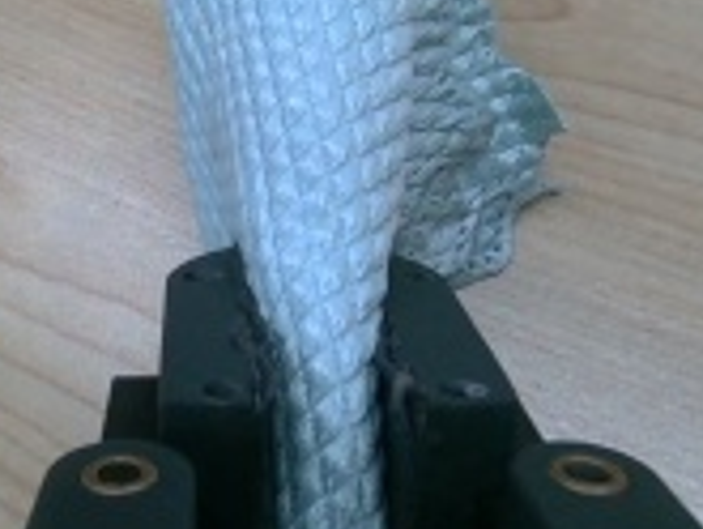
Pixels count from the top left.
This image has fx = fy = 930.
**Question:** How far is the pale cloth seen at [347, 130] to the spot at pixel [615, 27] in millimeters?
**Answer:** 57 millimeters

**Question:** So how far away from us is the pale cloth seen at [347, 130] in this picture in millimeters?
**Answer:** 89 millimeters

**Question:** Can you tell me which is farther away, the spot at pixel [688, 134] or the spot at pixel [185, 100]?
**Answer:** the spot at pixel [688, 134]

